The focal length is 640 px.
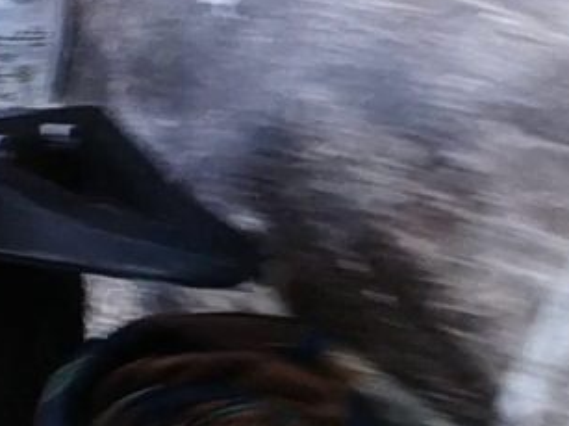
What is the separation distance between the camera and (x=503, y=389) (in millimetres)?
84

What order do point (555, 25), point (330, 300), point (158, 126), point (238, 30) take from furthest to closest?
point (158, 126) > point (238, 30) > point (330, 300) > point (555, 25)

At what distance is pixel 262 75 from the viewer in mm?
143

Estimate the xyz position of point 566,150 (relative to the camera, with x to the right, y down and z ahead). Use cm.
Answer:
(3.5, -0.8, 7.5)

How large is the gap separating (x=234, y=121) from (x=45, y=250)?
6.2 centimetres

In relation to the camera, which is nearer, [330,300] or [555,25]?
[555,25]

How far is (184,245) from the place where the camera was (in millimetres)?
110

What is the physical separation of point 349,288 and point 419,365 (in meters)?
0.02

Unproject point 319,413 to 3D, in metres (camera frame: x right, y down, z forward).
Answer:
(0.005, 0.032, 0.098)

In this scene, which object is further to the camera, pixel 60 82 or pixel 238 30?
pixel 60 82

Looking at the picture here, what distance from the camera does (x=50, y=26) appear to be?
1.073 feet

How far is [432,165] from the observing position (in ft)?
0.32

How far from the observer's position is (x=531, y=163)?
8.0 centimetres

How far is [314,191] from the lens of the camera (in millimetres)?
125

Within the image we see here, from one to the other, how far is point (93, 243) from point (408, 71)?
6.1 centimetres

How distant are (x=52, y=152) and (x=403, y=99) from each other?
0.280 ft

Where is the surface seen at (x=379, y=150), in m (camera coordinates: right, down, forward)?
(0.016, -0.011, 0.108)

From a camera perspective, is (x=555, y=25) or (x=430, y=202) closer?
(x=555, y=25)

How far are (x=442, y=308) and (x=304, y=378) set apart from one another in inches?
1.02

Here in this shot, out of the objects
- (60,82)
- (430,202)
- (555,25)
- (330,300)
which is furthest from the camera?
(60,82)

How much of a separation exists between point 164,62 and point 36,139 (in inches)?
2.60

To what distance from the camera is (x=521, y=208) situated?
81 millimetres

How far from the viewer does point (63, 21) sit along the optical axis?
13.14 inches
